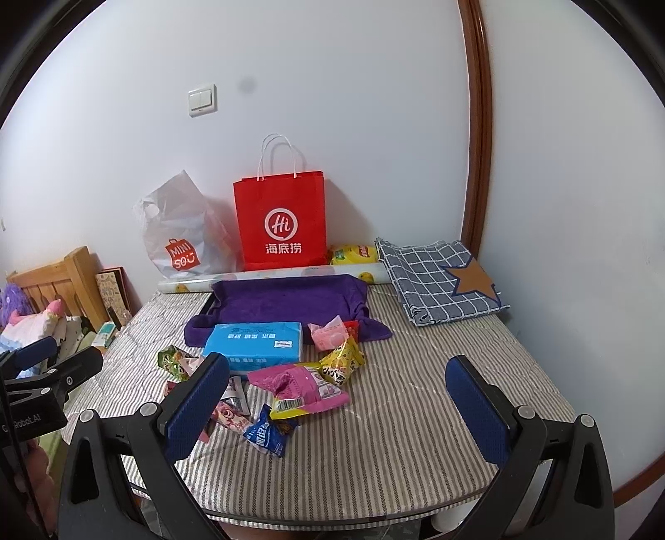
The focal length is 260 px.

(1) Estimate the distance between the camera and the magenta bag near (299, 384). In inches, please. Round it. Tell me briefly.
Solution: Roughly 12 inches from the viewpoint.
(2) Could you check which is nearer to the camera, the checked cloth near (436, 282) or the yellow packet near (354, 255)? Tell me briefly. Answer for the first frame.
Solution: That's the checked cloth.
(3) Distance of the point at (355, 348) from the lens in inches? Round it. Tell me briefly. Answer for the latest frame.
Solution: Roughly 15 inches from the viewpoint.
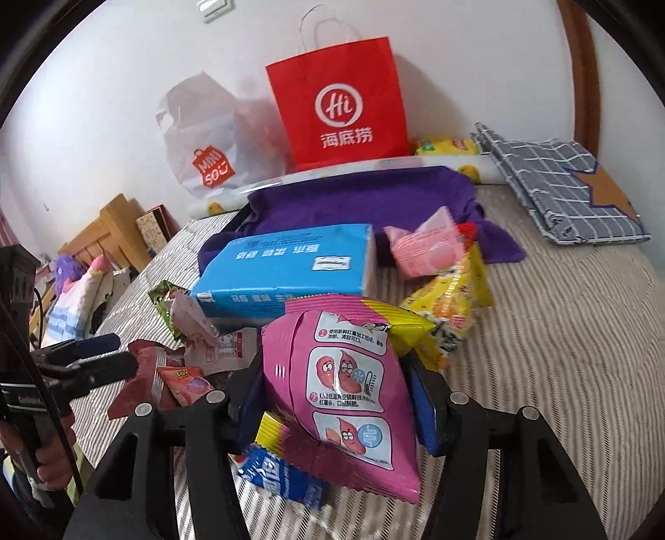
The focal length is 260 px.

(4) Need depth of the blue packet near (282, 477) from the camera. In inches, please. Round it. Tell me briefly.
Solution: About 4 inches from the camera.
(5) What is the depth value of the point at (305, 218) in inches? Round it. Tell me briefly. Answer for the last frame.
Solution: Estimated at 15 inches.
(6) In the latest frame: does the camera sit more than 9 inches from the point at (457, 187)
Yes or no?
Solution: yes
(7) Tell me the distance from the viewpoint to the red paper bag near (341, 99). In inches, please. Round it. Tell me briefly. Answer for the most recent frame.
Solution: I'd say 14 inches.
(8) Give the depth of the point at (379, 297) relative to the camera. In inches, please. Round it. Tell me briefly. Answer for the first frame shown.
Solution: The camera is 24 inches from the point at (379, 297).
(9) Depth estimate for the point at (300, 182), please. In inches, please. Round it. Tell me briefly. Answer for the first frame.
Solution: Roughly 22 inches from the viewpoint.
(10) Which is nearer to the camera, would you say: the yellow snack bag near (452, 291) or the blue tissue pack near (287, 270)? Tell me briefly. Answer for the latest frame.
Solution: The yellow snack bag is in front.
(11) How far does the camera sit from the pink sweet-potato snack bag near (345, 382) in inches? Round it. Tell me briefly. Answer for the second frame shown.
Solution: Somewhere near 3 inches.
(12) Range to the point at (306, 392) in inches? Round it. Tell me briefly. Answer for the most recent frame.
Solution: It's roughly 3 inches from the lens.
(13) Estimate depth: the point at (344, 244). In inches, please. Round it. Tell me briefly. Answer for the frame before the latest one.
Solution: 31 inches, roughly.
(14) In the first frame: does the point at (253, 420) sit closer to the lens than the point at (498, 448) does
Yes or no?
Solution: no
